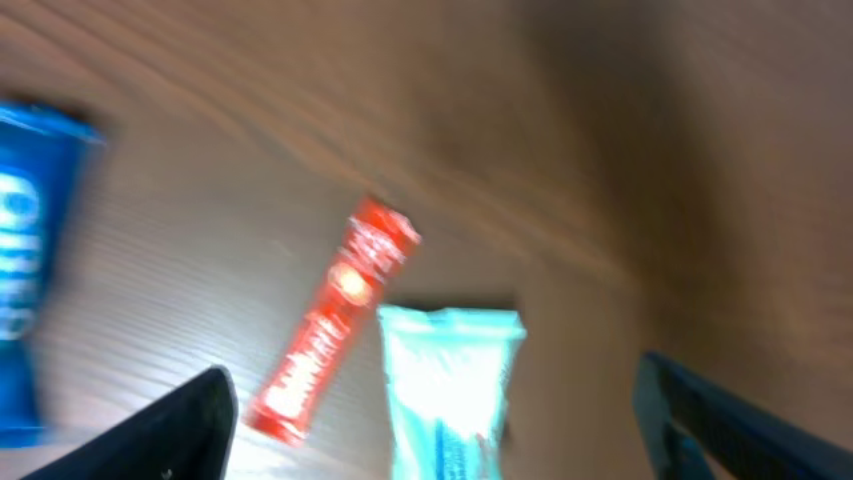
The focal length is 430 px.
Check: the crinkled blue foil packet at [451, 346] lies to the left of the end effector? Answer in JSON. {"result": false}
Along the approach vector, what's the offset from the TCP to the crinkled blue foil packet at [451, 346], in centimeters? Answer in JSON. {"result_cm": 16.2}
